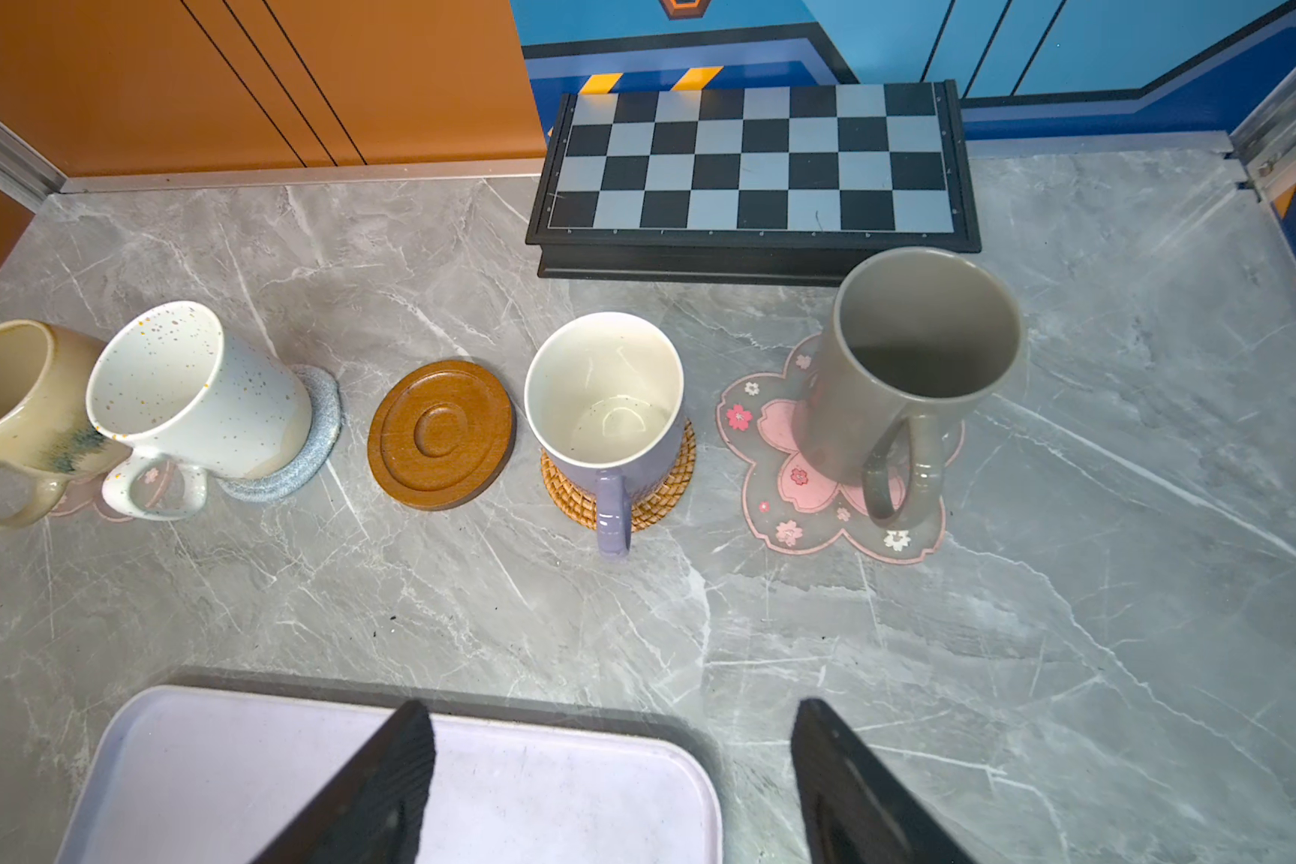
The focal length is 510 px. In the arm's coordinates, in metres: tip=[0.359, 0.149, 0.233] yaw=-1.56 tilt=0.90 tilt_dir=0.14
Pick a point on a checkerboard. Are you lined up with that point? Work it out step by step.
Checkerboard: pixel (820, 167)
Spot straight below the gripper: (665, 692)
Gap right in the picture ≈ 0.135 m
Gap up in the picture ≈ 0.331 m
Picture right, in the arm's axes = (cos(yaw), sin(yaw)) = (cos(-1.56), sin(-1.56)) = (0.011, -1.000)
Picture up, in the arm's axes = (-sin(yaw), cos(yaw)) = (1.000, 0.011)
Move = gap right * picture right + gap up * picture up = 0.135 * (0.011, -1.000) + 0.331 * (1.000, 0.011) = (0.332, -0.131) m
New position = tip + move = (0.359, 0.149) + (0.332, -0.131) = (0.691, 0.018) m
Distance to move = sqrt(0.332^2 + (-0.131)^2) = 0.357 m
Lined up (within 0.02 m)? 0.357 >= 0.02, so no
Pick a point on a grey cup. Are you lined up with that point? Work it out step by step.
Grey cup: pixel (915, 354)
Spot straight below the gripper: (665, 692)
Gap right in the picture ≈ 0.156 m
Gap up in the picture ≈ 0.165 m
Picture right, in the arm's axes = (cos(yaw), sin(yaw)) = (cos(-1.56), sin(-1.56)) = (0.011, -1.000)
Picture up, in the arm's axes = (-sin(yaw), cos(yaw)) = (1.000, 0.011)
Move = gap right * picture right + gap up * picture up = 0.156 * (0.011, -1.000) + 0.165 * (1.000, 0.011) = (0.167, -0.154) m
New position = tip + move = (0.359, 0.149) + (0.167, -0.154) = (0.526, -0.005) m
Distance to move = sqrt(0.167^2 + (-0.154)^2) = 0.227 m
Lined up (within 0.02 m)? 0.227 >= 0.02, so no
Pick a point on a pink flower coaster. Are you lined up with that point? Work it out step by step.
Pink flower coaster: pixel (805, 511)
Spot straight below the gripper: (665, 692)
Gap right in the picture ≈ 0.093 m
Gap up in the picture ≈ 0.096 m
Picture right, in the arm's axes = (cos(yaw), sin(yaw)) = (cos(-1.56), sin(-1.56)) = (0.011, -1.000)
Picture up, in the arm's axes = (-sin(yaw), cos(yaw)) = (1.000, 0.011)
Move = gap right * picture right + gap up * picture up = 0.093 * (0.011, -1.000) + 0.096 * (1.000, 0.011) = (0.097, -0.092) m
New position = tip + move = (0.359, 0.149) + (0.097, -0.092) = (0.456, 0.057) m
Distance to move = sqrt(0.097^2 + (-0.092)^2) = 0.134 m
Lined up (within 0.02 m)? 0.134 >= 0.02, so no
